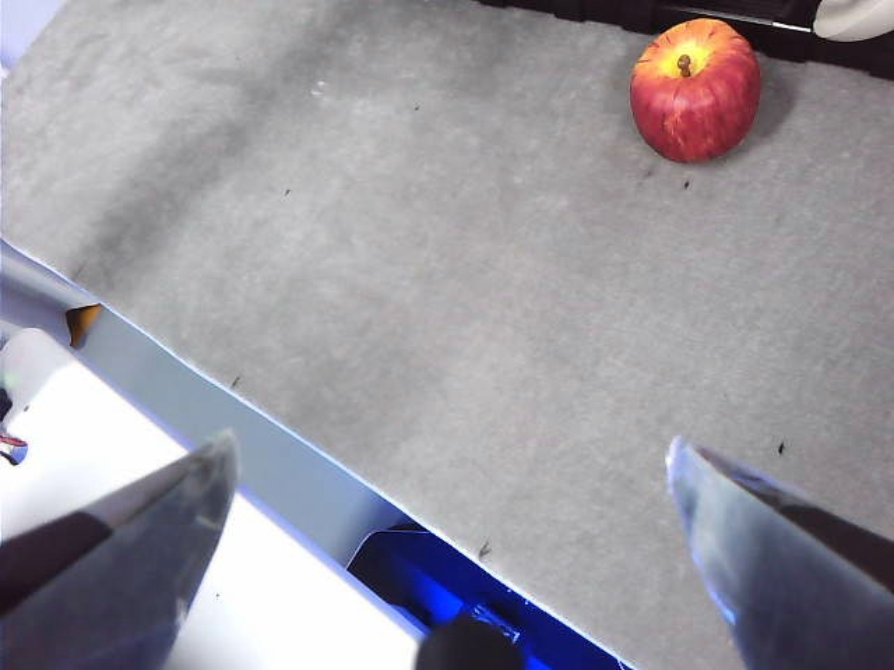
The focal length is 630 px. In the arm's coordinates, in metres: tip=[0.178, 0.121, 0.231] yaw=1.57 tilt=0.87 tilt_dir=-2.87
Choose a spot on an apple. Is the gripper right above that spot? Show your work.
Apple: at (696, 76)
Where the gripper would land: (586, 569)
Gap right in the image ≈ 0.088 m
Gap up in the image ≈ 0.240 m
Image right, in the arm's axes = (cos(yaw), sin(yaw)) = (cos(1.57), sin(1.57)) = (0.001, 1.000)
Image up, in the arm's axes = (-sin(yaw), cos(yaw)) = (-1.000, 0.001)
Move = gap right * image right + gap up * image up = 0.088 * (0.001, 1.000) + 0.240 * (-1.000, 0.001) = (-0.240, 0.088) m
New position = tip + move = (0.178, 0.121) + (-0.240, 0.088) = (-0.062, 0.209) m
Length of the move = sqrt((-0.240)^2 + 0.088^2) = 0.256 m
Lined up (within 0.02 m)? 0.256 >= 0.02, so no
